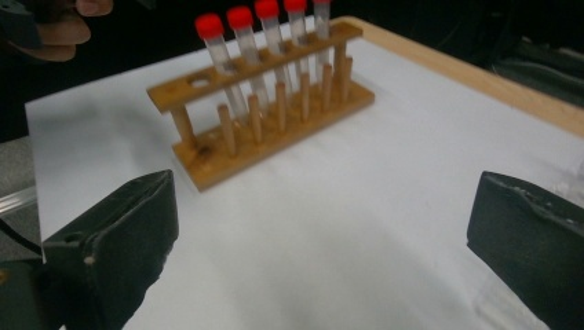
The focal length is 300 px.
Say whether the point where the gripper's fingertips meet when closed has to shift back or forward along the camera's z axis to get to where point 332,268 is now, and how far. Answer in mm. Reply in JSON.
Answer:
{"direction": "forward", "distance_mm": 120}

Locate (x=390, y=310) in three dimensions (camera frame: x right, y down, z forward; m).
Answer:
(0.069, 0.102, 0.209)

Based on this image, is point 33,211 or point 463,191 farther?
point 33,211

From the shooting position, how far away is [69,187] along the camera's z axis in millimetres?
300

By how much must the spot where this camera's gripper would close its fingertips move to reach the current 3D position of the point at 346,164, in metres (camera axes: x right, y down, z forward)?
(0.048, -0.007, 0.198)

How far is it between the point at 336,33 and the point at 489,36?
1.475 metres

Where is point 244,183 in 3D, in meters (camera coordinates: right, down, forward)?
(-0.047, 0.019, 0.297)

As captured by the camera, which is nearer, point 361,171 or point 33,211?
point 361,171

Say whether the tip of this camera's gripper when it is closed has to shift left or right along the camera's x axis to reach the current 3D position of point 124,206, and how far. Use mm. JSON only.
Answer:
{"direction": "left", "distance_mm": 46}

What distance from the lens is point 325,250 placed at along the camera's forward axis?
24.3 cm

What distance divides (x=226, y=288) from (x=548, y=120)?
43.2cm

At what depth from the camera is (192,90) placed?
26.1 centimetres

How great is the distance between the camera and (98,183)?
0.994 ft

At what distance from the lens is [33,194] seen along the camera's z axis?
1.139 m

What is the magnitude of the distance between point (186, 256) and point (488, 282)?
23.2cm

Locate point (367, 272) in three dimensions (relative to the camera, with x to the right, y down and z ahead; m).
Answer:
(0.058, 0.083, 0.229)

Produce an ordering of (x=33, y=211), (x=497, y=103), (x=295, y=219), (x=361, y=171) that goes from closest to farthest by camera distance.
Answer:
(x=295, y=219)
(x=361, y=171)
(x=497, y=103)
(x=33, y=211)

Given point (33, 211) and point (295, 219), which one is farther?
point (33, 211)

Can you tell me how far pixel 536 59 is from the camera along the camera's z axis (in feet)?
5.420

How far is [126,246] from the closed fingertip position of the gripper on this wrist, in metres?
0.067

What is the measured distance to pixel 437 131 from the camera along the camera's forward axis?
0.340 m

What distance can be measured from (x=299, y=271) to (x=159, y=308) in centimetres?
10.5

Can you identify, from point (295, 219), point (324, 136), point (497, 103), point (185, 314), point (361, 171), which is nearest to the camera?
point (185, 314)

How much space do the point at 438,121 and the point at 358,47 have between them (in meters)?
0.214

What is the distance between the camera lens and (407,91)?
1.313 ft

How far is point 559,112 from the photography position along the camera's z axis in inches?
15.24

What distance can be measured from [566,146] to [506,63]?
1693 millimetres
